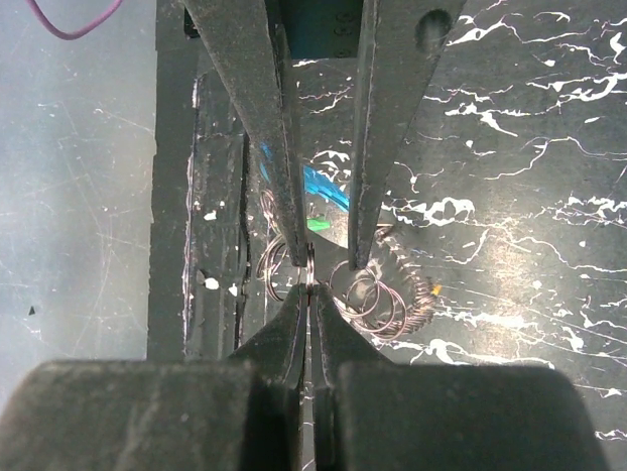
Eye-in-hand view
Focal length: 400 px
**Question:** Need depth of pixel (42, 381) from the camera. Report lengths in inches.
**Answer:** 1.3in

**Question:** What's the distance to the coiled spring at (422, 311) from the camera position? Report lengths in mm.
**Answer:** 367mm

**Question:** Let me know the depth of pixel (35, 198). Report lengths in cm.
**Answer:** 54.1cm

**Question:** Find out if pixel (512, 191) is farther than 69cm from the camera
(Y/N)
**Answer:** N

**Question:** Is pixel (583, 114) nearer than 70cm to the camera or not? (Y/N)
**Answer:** Y

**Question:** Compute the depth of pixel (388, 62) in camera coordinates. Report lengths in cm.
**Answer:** 9.2cm

